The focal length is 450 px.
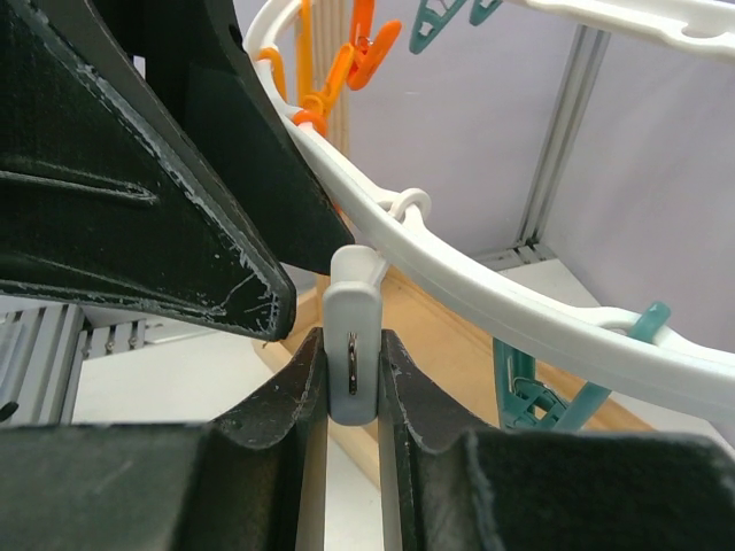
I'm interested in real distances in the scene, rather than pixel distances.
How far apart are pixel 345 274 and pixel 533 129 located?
63.3 centimetres

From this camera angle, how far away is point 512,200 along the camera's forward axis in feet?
2.409

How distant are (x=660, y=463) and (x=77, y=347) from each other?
27.78 inches

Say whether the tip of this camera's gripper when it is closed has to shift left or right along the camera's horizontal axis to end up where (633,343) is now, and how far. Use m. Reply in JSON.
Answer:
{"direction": "right", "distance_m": 0.054}

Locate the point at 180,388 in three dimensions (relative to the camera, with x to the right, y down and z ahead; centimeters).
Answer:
(-22.6, 13.2, 54.2)

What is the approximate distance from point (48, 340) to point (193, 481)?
690 millimetres

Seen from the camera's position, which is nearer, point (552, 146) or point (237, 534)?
point (237, 534)

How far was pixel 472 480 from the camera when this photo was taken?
32 millimetres

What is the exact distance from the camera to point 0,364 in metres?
0.558

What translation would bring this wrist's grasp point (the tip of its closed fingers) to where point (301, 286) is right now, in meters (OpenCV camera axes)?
(-0.096, -0.009, 0.533)

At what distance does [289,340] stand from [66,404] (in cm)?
27.1

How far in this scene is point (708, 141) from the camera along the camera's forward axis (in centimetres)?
47.2

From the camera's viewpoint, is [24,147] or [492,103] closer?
[24,147]

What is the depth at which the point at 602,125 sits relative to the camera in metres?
0.602

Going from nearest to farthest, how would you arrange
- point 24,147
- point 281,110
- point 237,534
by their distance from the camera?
point 237,534 < point 24,147 < point 281,110

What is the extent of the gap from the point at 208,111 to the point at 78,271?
6.0cm

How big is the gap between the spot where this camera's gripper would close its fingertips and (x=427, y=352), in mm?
443

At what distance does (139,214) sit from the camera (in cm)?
8.7

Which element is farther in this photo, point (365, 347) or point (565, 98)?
point (565, 98)

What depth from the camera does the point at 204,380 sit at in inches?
21.65

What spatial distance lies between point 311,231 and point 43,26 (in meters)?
0.076

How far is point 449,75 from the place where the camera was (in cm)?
56.3

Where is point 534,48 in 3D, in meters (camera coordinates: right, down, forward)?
(0.213, -0.294, 0.568)

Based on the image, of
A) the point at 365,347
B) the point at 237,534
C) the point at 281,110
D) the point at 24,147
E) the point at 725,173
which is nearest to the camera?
the point at 237,534

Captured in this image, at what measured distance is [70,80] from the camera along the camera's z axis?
0.079 meters

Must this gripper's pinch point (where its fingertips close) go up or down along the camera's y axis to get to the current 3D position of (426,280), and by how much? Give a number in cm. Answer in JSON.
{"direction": "up", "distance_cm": 2.0}

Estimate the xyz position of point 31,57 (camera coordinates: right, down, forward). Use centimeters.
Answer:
(-6.0, -3.9, 7.9)
